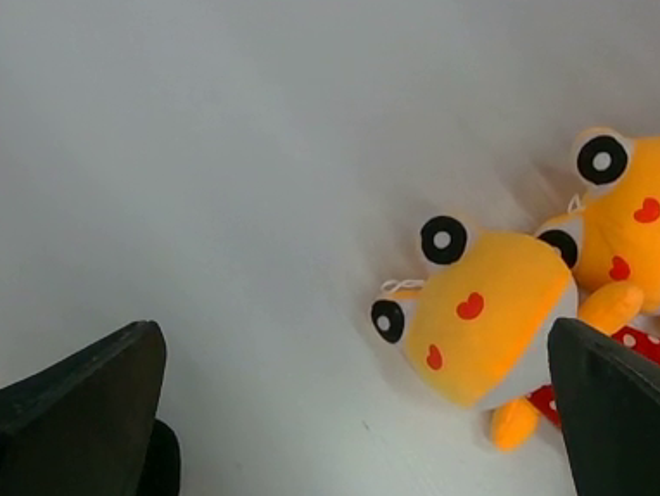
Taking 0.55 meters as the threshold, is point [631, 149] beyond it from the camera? no
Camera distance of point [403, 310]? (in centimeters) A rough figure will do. 42
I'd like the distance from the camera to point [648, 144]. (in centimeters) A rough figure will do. 39
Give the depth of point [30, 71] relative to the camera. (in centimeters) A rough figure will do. 48
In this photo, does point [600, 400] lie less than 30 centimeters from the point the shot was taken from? yes
